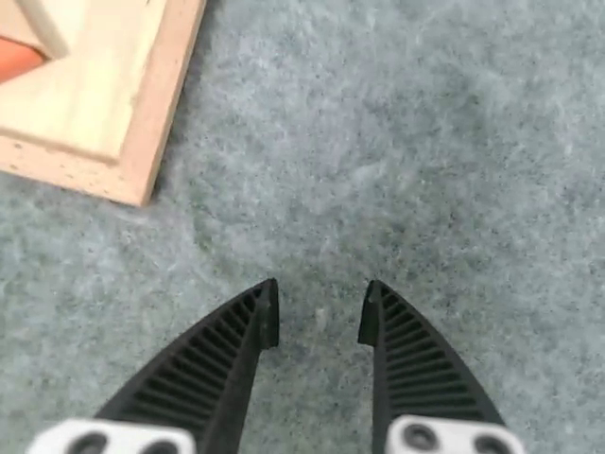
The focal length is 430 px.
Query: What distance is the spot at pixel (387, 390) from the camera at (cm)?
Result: 8.7 centimeters
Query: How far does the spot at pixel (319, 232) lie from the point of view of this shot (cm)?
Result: 13.9 centimeters
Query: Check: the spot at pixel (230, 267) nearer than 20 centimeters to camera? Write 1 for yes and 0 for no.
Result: 1
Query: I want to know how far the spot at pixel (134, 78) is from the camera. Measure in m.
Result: 0.130 meters
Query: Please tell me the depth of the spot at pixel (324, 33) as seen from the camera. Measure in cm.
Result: 14.6 centimeters
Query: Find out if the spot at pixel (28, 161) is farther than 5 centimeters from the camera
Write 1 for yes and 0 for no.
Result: 1
